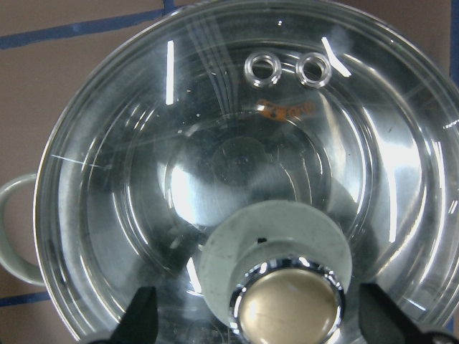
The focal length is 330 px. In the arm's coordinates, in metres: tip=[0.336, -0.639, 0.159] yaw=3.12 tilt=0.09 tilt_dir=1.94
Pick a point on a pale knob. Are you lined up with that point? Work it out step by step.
Pale knob: at (287, 309)
Going straight down, the gripper lands at: (255, 291)
Error right in the image ≈ 0.009 m
Error up in the image ≈ 0.013 m (as if seen from straight overhead; perspective puts the point's pixel below the landing spot)
Image right, in the arm's axes = (cos(yaw), sin(yaw)) = (cos(3.12), sin(3.12)) = (-1.000, 0.022)
Image up, in the arm's axes = (-sin(yaw), cos(yaw)) = (-0.022, -1.000)
Move = error right × image right + error up × image up = 0.009 × (-1.000, 0.022) + 0.013 × (-0.022, -1.000) = (-0.009, -0.013) m
New position = tip + move = (0.336, -0.639) + (-0.009, -0.013) = (0.327, -0.652) m
Distance to move = √((-0.009)² + (-0.013)²) = 0.016 m
Lined up (within 0.02 m)? 0.016 < 0.02, so yes
